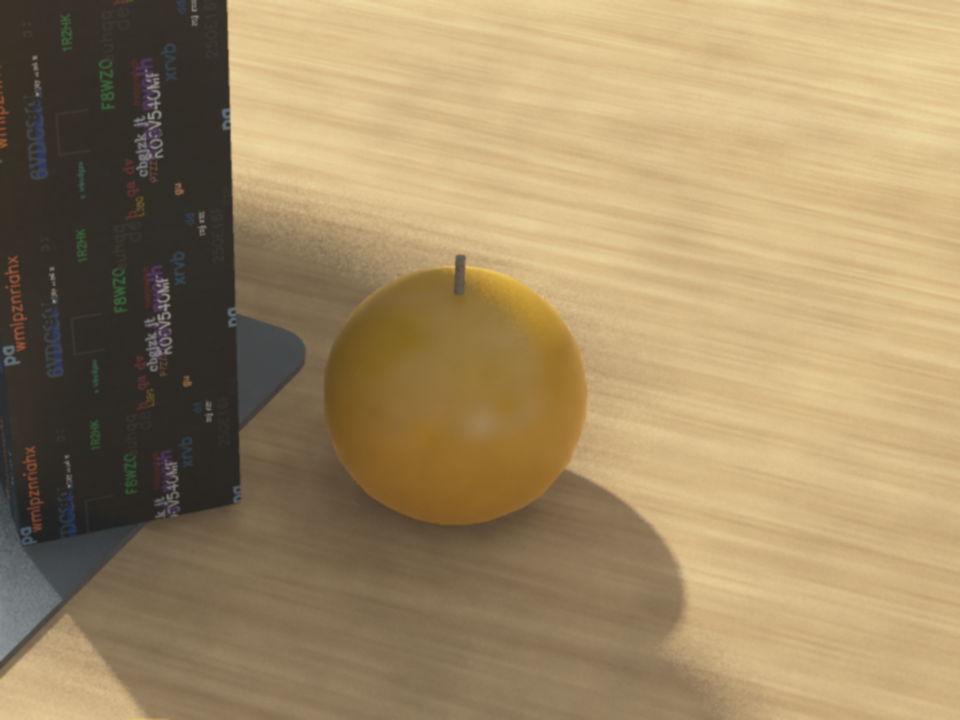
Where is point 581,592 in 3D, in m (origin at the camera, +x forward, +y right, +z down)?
(0.560, 0.025, 0.057)

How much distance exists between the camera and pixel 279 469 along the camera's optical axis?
0.60 meters

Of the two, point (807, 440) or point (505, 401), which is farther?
point (807, 440)

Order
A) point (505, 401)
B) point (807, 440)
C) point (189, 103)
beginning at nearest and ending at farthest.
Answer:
1. point (189, 103)
2. point (505, 401)
3. point (807, 440)

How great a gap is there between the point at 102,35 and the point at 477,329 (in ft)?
0.38

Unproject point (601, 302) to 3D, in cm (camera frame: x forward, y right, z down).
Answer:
(66.7, 3.5, -1.7)

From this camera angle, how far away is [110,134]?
508mm

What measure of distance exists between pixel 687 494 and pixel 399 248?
13.9cm

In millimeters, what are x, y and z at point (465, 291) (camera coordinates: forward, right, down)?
(557, -4, -17)

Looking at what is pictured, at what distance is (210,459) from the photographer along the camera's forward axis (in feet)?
1.86

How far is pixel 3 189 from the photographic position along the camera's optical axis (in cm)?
50.6

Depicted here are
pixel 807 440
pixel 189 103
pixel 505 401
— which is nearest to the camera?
pixel 189 103

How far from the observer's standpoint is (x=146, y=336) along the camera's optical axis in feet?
1.77

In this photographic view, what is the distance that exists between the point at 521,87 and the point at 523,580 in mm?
256

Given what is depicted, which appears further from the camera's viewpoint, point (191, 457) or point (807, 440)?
point (807, 440)

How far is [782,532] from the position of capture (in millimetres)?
582

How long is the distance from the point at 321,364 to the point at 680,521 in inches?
4.52

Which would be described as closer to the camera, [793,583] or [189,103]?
[189,103]

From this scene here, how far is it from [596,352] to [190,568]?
0.14 meters

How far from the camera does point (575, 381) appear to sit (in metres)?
0.56

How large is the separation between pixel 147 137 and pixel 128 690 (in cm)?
12.6

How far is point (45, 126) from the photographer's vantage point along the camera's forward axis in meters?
0.50

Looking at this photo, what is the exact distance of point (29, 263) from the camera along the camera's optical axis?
51.8 centimetres
